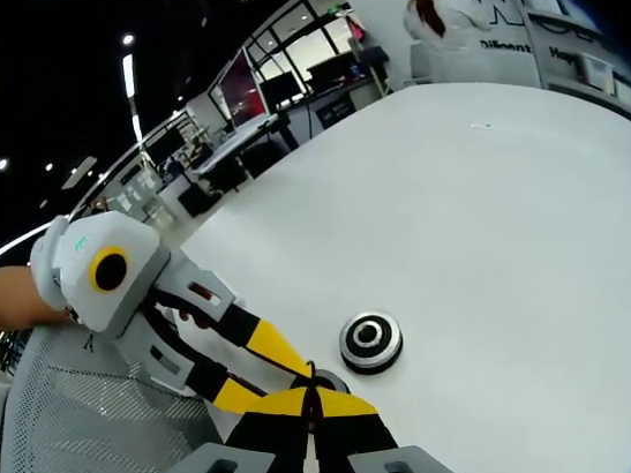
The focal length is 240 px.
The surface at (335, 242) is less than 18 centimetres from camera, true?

Nope

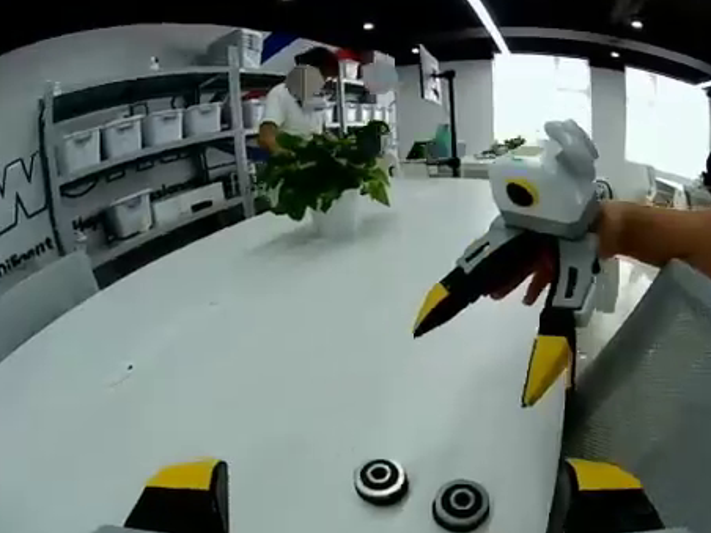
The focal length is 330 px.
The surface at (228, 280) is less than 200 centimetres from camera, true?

Yep

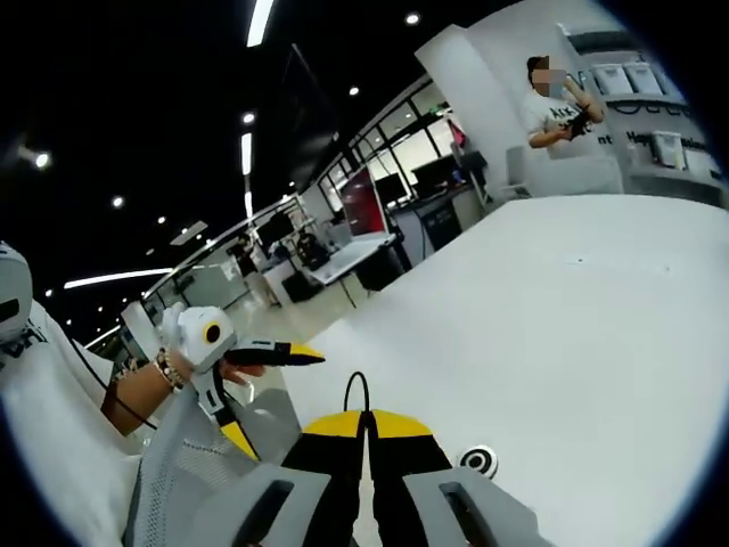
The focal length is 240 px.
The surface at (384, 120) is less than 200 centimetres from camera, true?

Nope

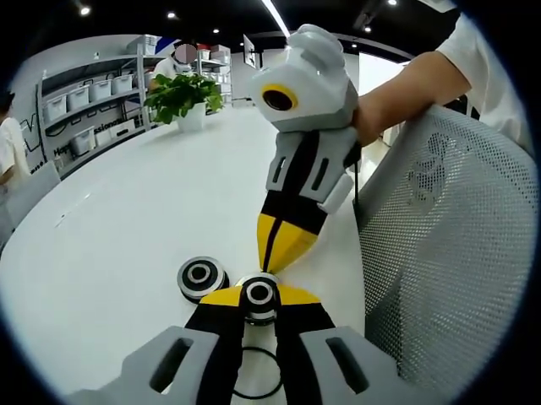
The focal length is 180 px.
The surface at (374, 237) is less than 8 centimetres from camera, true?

Nope

